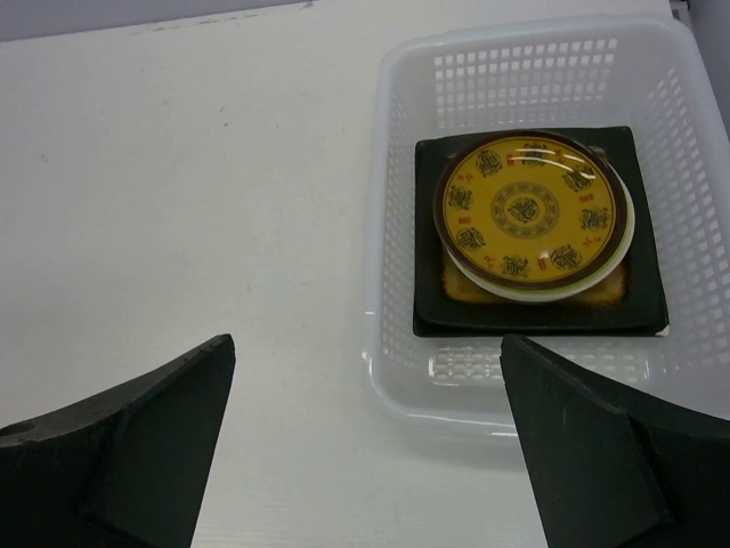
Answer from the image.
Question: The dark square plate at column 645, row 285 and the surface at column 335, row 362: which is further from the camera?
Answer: The surface at column 335, row 362 is farther.

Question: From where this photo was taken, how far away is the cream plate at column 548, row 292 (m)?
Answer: Maybe 0.350m.

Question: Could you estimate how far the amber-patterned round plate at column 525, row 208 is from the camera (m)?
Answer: That's 0.380m.

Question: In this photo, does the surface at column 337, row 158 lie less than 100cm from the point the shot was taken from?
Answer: yes

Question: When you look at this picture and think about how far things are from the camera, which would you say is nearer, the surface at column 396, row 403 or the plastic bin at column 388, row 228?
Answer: The surface at column 396, row 403 is nearer.

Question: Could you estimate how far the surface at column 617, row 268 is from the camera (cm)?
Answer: 36.9cm or so.

